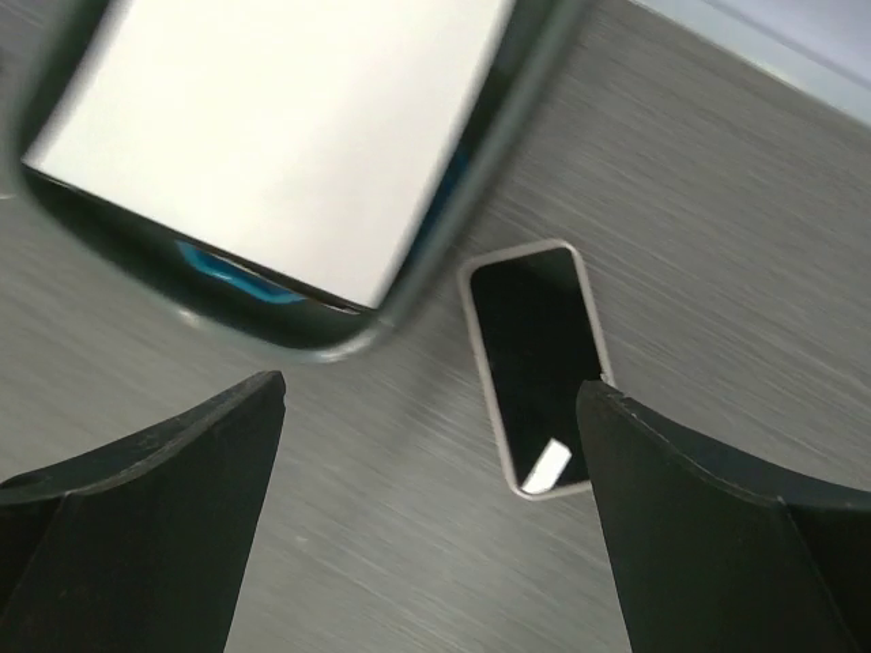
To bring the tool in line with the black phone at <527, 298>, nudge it right.
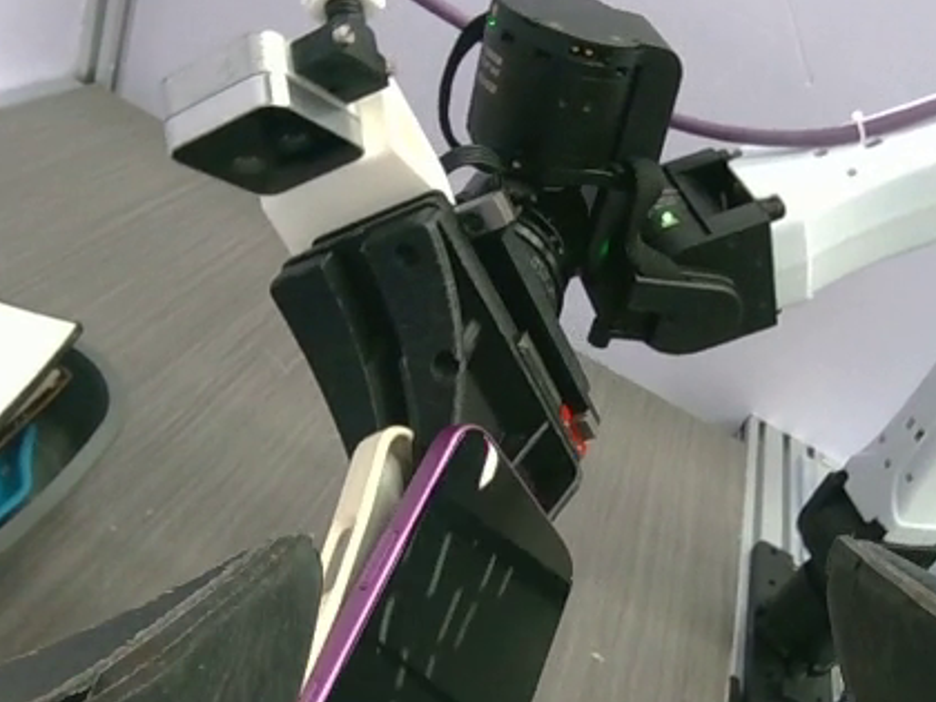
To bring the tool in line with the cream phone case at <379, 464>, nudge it left.
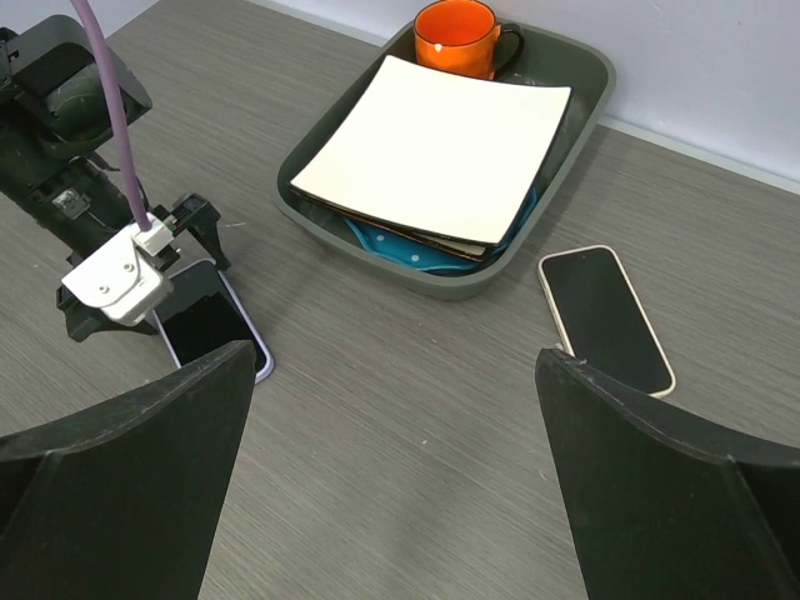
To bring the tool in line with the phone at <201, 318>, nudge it left.
